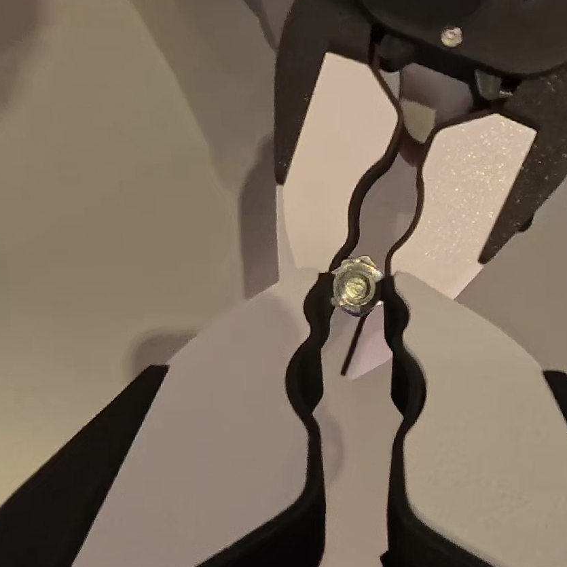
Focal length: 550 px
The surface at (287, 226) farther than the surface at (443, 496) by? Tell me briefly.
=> Roughly 10.1 cm farther from the camera.
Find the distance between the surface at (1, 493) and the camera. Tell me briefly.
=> 25.0 cm.
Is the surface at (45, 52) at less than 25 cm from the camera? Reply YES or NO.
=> NO.
